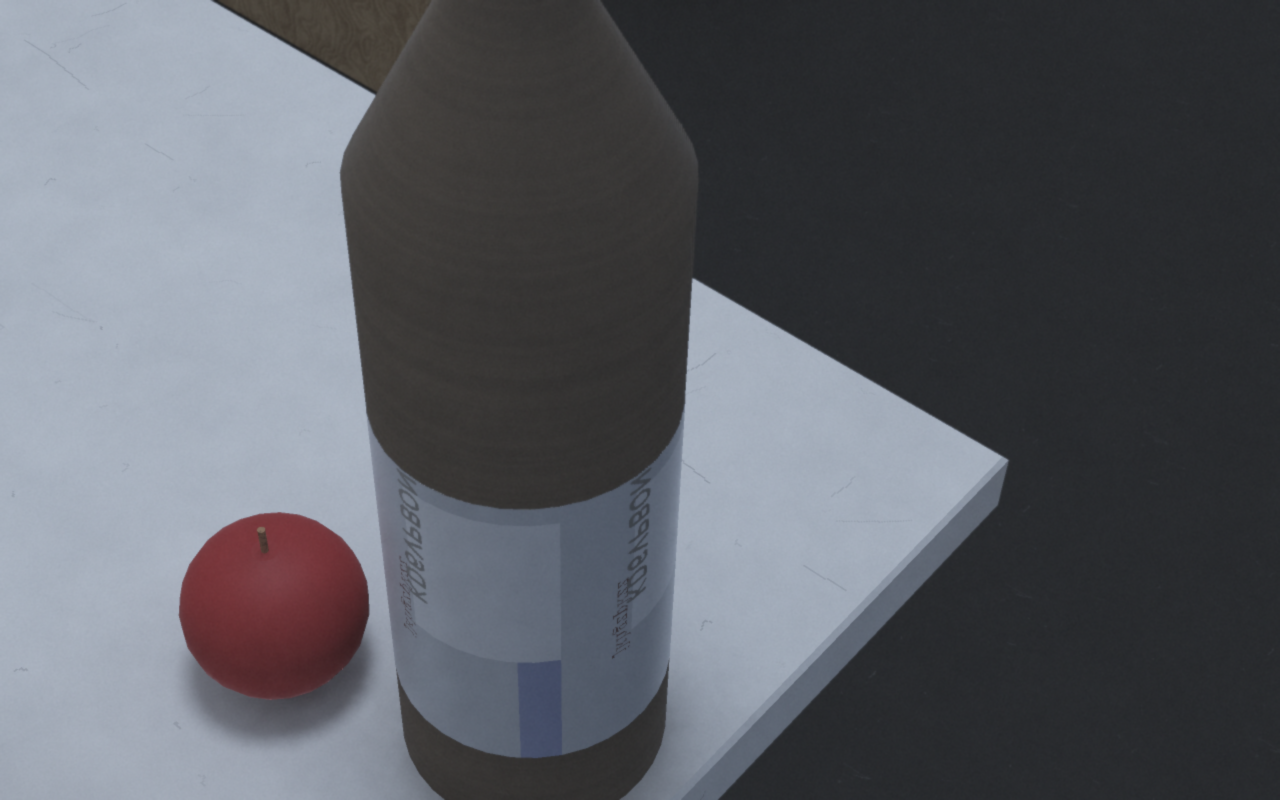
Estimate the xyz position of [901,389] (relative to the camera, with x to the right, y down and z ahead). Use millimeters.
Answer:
(241, -10, 1736)

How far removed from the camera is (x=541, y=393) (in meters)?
0.458

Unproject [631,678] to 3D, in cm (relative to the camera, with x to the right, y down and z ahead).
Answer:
(-0.3, 8.3, 56.3)

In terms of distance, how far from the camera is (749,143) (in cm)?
198.4

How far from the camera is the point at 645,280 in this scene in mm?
447

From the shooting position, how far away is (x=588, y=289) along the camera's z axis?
437 millimetres

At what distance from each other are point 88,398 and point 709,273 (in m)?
1.156

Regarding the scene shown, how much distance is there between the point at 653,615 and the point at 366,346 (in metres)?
0.130

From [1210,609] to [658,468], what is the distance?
46.09 inches

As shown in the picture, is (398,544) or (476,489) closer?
(476,489)

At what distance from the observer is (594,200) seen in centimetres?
43.1

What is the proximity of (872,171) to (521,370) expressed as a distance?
5.075ft

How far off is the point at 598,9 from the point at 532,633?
18.3cm

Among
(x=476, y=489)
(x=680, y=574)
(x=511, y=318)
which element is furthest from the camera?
(x=680, y=574)

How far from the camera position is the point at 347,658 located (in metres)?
0.616

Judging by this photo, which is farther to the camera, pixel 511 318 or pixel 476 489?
pixel 476 489

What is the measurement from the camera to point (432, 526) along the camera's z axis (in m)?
0.503

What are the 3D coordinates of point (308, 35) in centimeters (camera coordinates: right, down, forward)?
(-36.1, -39.7, 205.2)

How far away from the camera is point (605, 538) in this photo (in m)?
0.506

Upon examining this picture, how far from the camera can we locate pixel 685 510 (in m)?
0.693

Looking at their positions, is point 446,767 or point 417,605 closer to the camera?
point 417,605

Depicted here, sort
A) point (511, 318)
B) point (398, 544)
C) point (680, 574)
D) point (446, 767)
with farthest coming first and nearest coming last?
point (680, 574)
point (446, 767)
point (398, 544)
point (511, 318)

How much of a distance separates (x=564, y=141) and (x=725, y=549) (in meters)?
0.285
